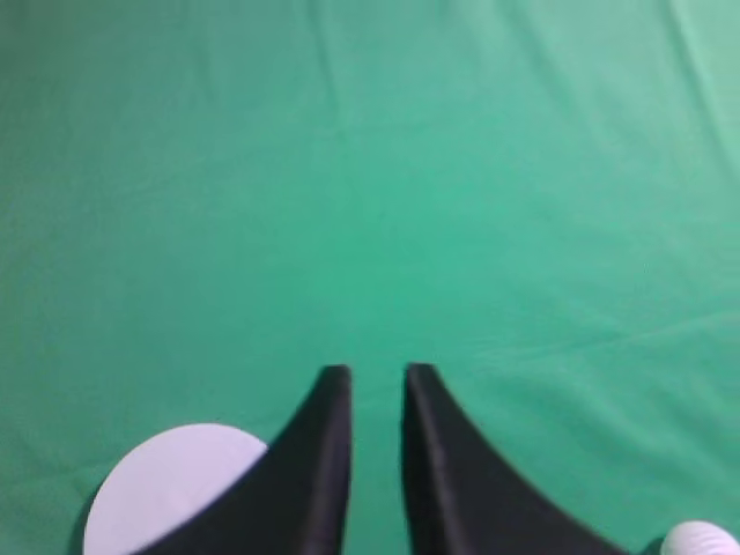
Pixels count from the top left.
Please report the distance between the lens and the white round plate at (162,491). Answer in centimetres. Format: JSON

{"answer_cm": 33}

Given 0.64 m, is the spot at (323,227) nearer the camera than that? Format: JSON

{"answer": true}

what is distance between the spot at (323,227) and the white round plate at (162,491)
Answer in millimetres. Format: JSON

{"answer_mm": 179}

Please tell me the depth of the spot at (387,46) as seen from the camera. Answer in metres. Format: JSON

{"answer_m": 0.38}

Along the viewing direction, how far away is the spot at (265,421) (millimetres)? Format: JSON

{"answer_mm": 339}

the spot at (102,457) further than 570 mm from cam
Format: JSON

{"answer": false}

